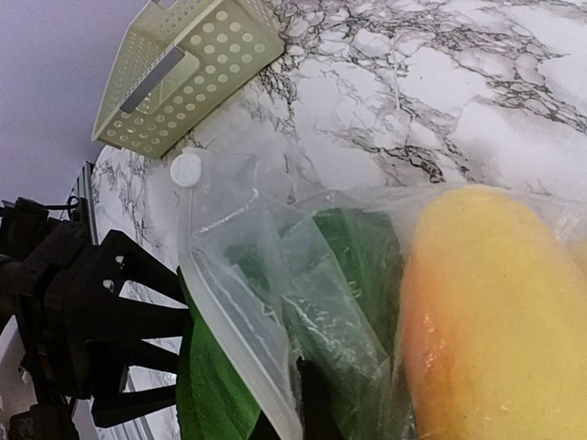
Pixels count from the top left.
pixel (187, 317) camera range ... 13cm
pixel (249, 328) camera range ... 10cm
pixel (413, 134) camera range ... 17cm
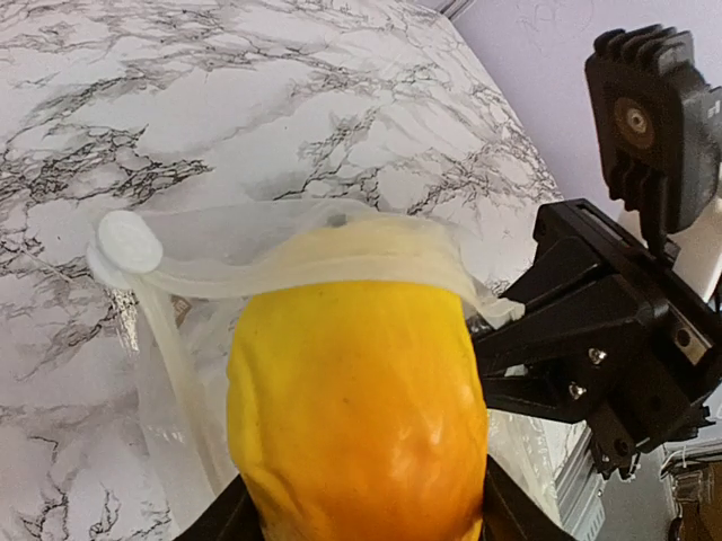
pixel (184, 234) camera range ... 21cm
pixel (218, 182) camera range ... 23cm
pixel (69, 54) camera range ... 19cm
